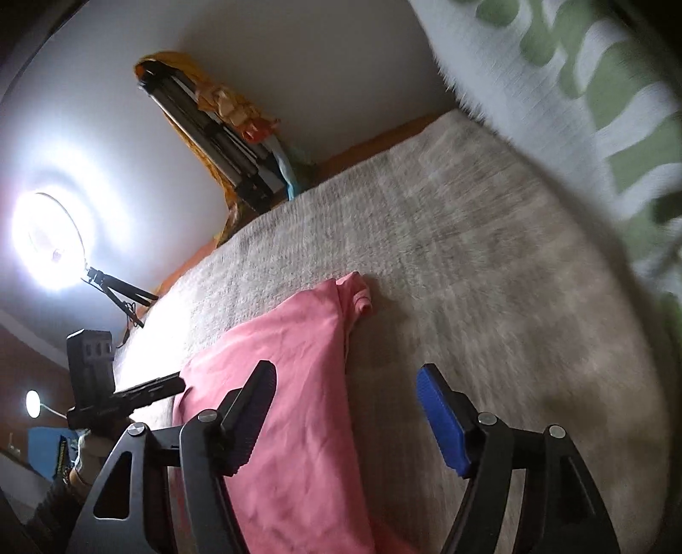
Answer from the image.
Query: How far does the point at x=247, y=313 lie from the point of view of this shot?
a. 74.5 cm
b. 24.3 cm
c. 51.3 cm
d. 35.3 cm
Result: b
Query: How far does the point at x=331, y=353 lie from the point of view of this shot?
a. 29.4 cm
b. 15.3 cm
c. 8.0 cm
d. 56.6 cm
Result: b
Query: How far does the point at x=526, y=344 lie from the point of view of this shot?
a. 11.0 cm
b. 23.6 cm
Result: a
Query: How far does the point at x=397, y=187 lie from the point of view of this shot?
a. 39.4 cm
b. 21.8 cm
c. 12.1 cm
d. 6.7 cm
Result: b
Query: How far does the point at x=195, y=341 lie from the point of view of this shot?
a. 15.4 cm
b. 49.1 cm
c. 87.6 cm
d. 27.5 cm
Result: d
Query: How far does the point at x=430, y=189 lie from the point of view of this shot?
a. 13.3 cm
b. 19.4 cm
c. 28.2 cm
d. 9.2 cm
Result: b
